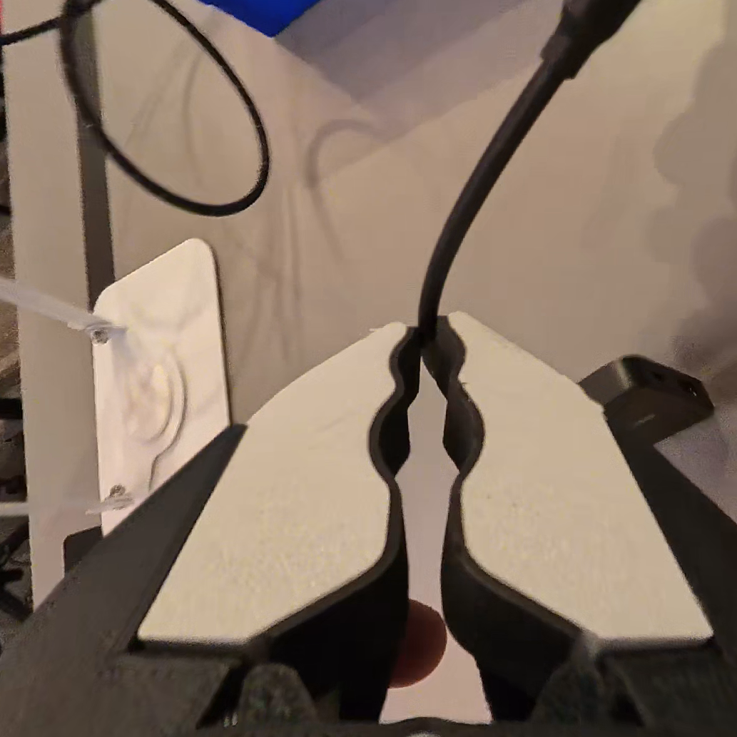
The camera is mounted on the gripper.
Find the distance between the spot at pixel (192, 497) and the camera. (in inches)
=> 3.3 in
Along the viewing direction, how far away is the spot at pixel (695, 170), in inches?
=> 9.2 in
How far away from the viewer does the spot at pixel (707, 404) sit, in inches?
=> 8.2 in
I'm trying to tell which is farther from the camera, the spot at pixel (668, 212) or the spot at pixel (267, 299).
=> The spot at pixel (267, 299)
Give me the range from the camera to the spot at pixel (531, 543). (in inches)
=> 2.8 in
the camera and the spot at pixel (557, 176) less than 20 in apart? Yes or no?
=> Yes
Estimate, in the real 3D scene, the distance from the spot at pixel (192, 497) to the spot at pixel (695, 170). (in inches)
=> 9.7 in
